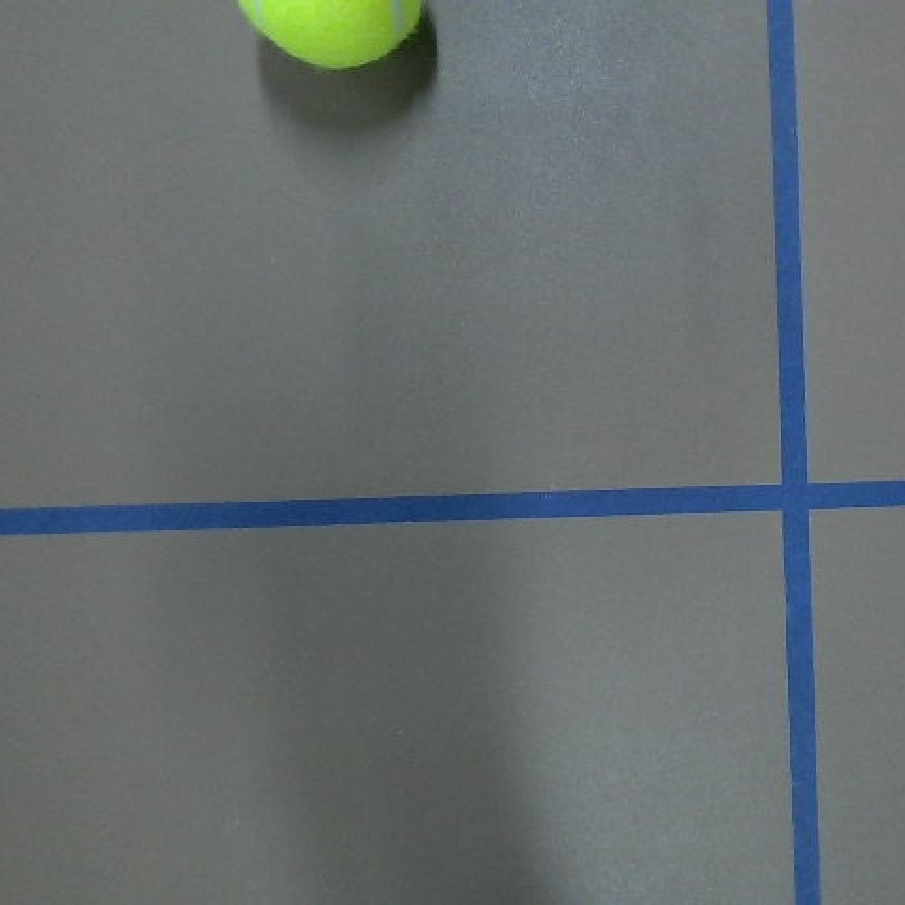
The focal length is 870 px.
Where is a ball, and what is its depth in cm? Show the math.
Position in the image: (325, 32)
Opposite edges: (263, 34), (408, 34)
Size in the image = 408 - 263 = 145 px
Actual size ~ 5.0 cm
Distance from the camera = focal length * actual size / size in the image = 870 * 5.0 / 145 = 30.0 cm
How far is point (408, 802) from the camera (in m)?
0.335
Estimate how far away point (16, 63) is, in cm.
33.5
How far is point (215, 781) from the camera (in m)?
0.333
